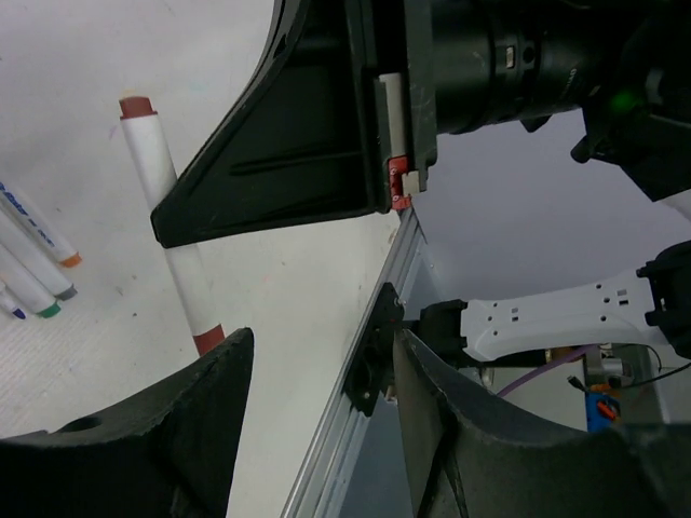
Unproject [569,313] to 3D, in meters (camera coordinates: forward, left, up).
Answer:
(0.438, -0.228, -0.054)

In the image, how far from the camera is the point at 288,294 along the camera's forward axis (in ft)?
1.508

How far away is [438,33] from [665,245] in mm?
710

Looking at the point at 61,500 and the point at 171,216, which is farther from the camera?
the point at 171,216

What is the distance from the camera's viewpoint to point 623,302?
40.8cm

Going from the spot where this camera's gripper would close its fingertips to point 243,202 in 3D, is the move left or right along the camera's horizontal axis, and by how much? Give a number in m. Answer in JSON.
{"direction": "left", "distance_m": 0.031}

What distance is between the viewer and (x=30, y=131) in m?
0.259

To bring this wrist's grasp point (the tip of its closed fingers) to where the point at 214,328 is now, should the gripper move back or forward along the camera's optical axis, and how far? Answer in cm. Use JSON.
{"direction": "forward", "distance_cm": 2.0}

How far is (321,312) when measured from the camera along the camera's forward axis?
19.97 inches

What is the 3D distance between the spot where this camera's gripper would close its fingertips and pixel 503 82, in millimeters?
116

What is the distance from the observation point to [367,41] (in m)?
0.136

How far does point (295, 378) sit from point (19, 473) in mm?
422

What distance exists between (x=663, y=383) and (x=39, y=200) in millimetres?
975

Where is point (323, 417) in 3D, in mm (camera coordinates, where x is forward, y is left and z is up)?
(486, 34, -179)

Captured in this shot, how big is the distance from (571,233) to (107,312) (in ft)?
2.291

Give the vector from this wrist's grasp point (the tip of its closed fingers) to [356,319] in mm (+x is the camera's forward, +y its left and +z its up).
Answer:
(431, -14, -55)

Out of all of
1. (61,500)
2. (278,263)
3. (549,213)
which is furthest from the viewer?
(549,213)

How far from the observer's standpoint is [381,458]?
0.586m

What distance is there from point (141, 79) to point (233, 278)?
0.181 metres

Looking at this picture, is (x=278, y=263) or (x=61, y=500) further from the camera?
(x=278, y=263)

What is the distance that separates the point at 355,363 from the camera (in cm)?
54.3

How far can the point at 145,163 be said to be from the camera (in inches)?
5.71

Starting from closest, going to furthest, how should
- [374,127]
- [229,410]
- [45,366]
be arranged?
[229,410]
[374,127]
[45,366]

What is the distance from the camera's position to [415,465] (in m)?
0.100

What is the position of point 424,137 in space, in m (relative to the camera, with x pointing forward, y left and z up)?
(0.148, -0.026, 0.044)

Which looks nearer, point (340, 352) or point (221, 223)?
point (221, 223)

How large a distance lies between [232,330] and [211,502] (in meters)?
0.297
